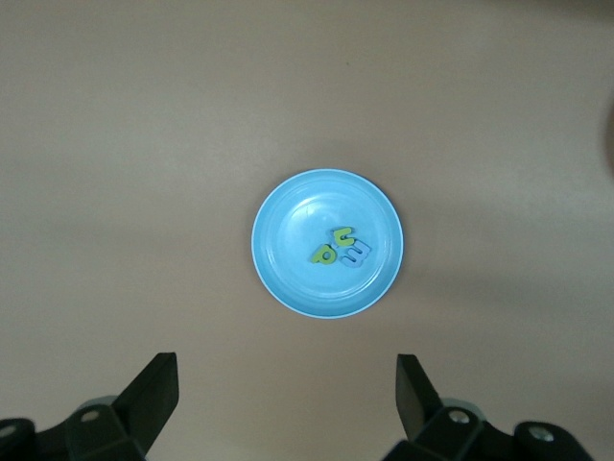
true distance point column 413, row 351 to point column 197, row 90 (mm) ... 469
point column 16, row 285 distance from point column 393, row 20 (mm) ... 660
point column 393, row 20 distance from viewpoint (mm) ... 471
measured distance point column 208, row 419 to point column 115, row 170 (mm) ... 394
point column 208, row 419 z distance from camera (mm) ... 564
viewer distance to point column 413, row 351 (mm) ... 525
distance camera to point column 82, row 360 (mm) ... 568
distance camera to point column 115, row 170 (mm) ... 524
